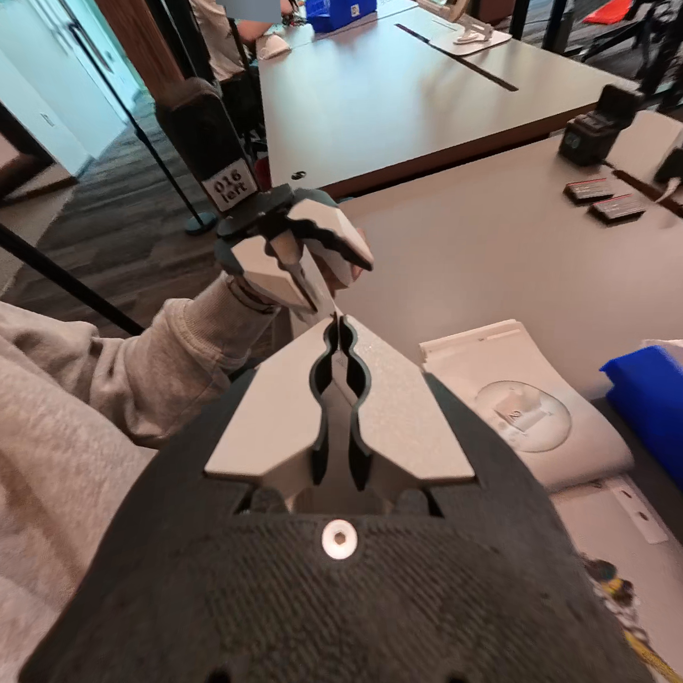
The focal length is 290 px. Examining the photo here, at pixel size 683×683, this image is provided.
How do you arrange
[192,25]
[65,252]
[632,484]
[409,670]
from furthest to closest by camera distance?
[65,252]
[192,25]
[632,484]
[409,670]

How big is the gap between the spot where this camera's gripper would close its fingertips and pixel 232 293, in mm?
210

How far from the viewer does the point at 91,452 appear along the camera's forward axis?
0.205 metres

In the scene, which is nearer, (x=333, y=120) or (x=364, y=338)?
(x=364, y=338)

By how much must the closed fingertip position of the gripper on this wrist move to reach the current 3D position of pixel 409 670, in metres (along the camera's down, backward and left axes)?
(0.057, 0.115, -0.009)

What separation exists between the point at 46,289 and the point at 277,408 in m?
2.827

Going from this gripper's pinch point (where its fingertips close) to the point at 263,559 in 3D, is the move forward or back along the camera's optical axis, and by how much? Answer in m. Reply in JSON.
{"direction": "back", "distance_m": 0.105}

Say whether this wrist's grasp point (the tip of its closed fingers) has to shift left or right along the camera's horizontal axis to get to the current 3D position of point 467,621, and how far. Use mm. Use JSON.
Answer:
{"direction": "right", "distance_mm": 18}

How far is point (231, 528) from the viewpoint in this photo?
0.051 m

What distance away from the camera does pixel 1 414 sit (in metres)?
0.191

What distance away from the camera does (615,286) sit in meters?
0.371

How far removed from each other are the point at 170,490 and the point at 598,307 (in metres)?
0.472

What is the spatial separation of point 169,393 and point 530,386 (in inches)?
16.09

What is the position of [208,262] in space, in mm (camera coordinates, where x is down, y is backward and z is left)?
(-492, -1790, 832)

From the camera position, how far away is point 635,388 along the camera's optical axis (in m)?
0.257

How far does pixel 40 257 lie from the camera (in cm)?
43.5

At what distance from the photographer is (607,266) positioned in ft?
1.275

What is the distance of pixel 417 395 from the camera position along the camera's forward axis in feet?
0.280

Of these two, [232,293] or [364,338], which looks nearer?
[364,338]

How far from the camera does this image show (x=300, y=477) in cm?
7.0

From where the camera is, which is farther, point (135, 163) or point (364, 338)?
point (135, 163)

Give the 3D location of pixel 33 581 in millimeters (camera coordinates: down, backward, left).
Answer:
(145, -173, 186)

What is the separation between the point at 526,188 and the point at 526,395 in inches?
16.04

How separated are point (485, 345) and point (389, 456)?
0.338 m

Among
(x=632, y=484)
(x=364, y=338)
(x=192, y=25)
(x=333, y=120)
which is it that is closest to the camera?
(x=364, y=338)

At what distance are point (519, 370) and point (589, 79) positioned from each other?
0.738 meters

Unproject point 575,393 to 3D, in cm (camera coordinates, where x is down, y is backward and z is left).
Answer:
(5.3, -29.1, -23.7)
